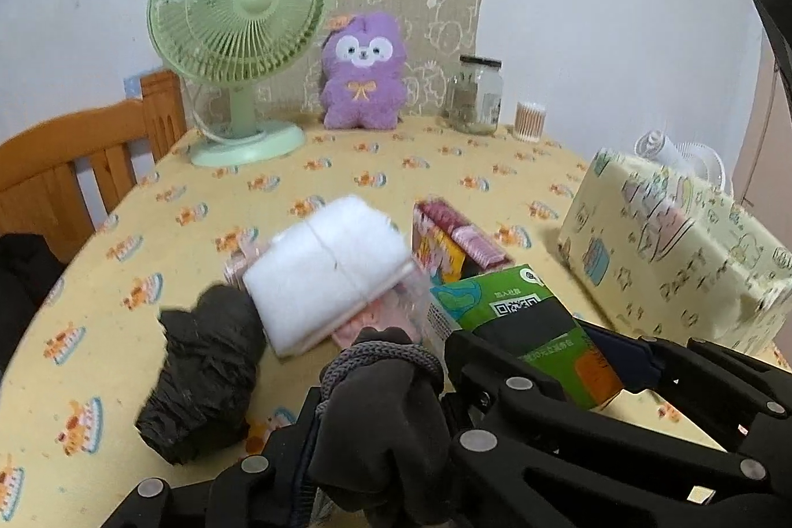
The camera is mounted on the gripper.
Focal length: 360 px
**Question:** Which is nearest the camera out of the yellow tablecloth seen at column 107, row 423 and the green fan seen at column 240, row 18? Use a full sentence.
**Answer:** Looking at the yellow tablecloth seen at column 107, row 423 and the green fan seen at column 240, row 18, what sits nearer the lens is the yellow tablecloth.

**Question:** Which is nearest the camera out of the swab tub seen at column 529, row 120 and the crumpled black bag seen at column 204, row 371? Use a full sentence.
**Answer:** Looking at the swab tub seen at column 529, row 120 and the crumpled black bag seen at column 204, row 371, what sits nearer the lens is the crumpled black bag.

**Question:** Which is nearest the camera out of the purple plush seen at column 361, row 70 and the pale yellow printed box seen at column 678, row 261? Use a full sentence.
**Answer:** Looking at the purple plush seen at column 361, row 70 and the pale yellow printed box seen at column 678, row 261, what sits nearer the lens is the pale yellow printed box.

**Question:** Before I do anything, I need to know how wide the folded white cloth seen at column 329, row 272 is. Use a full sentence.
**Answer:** To grasp the folded white cloth seen at column 329, row 272, the gripper must open about 9.0 cm.

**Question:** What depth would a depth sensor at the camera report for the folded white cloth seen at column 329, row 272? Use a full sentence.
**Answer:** The folded white cloth seen at column 329, row 272 has a depth from the camera of 18.4 cm.

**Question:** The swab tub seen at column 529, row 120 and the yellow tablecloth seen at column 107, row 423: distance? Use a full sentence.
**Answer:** The actual distance between the swab tub seen at column 529, row 120 and the yellow tablecloth seen at column 107, row 423 is close to 69.3 cm.

